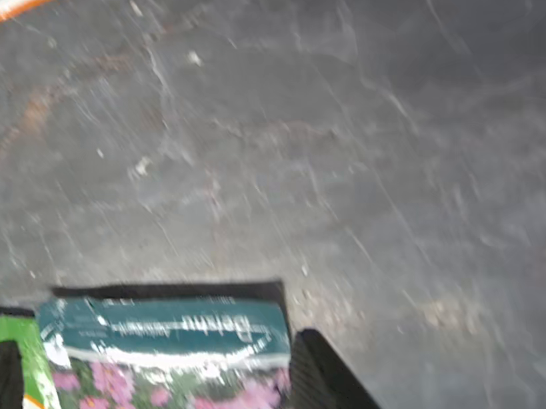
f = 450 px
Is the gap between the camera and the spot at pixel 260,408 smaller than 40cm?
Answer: Yes
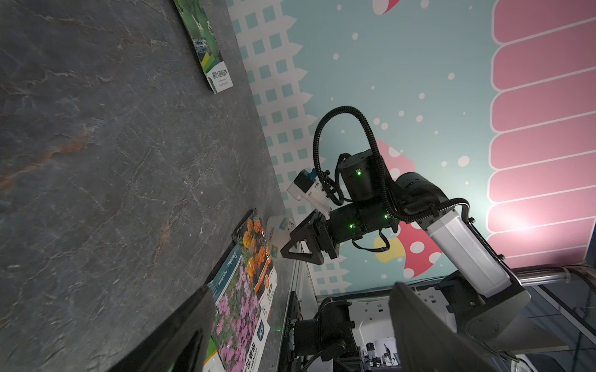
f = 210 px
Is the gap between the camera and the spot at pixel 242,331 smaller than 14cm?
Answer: No
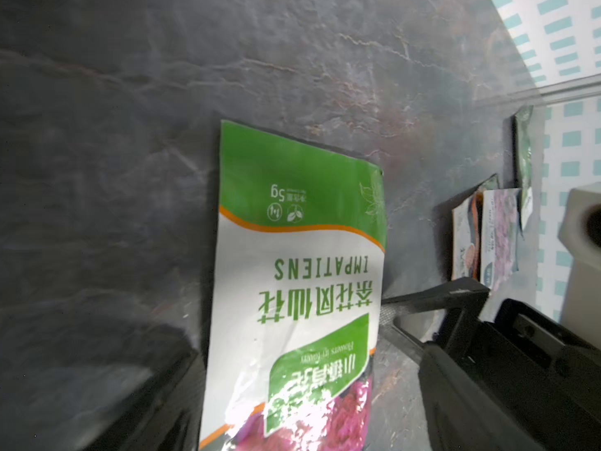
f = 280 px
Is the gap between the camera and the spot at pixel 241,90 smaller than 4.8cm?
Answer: No
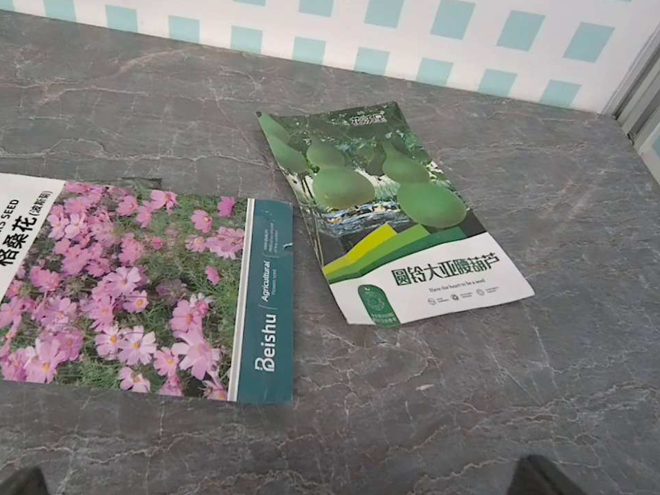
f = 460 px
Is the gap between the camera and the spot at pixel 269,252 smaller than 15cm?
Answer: No
